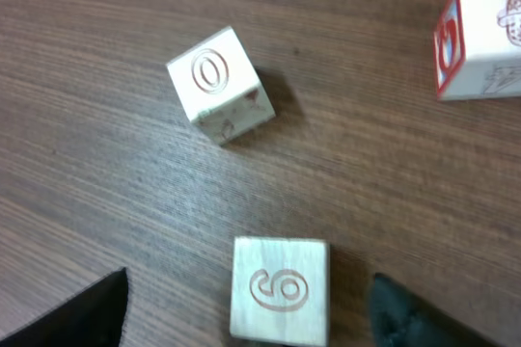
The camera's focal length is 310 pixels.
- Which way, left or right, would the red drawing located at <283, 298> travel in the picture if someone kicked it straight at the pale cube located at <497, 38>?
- right
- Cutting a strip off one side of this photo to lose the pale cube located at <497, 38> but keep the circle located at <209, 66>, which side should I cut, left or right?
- right
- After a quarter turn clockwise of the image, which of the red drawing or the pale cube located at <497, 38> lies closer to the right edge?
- the pale cube
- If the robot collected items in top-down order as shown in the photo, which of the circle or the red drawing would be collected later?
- the red drawing
